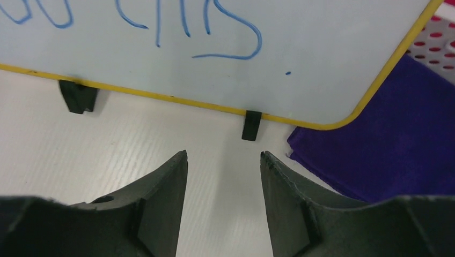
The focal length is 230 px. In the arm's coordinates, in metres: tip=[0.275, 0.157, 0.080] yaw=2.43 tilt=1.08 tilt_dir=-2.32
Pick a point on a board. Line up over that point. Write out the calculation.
Board: at (291, 59)
Spot straight below the gripper: (220, 161)
Offset right in the picture: about 0.047 m
Offset up in the picture: about 0.067 m
Picture right, in the arm's axes = (cos(yaw), sin(yaw)) = (cos(2.43), sin(2.43)) = (-0.757, 0.653)
Picture up, in the arm's axes = (-sin(yaw), cos(yaw)) = (-0.653, -0.757)
Move = offset right * picture right + offset up * picture up = 0.047 * (-0.757, 0.653) + 0.067 * (-0.653, -0.757) = (-0.079, -0.020) m
Target = tip + move = (0.275, 0.157) + (-0.079, -0.020) = (0.196, 0.137) m
Length of the move = sqrt((-0.079)^2 + (-0.020)^2) = 0.081 m
Lined up before moving (within 0.02 m)? 0.081 >= 0.02, so no
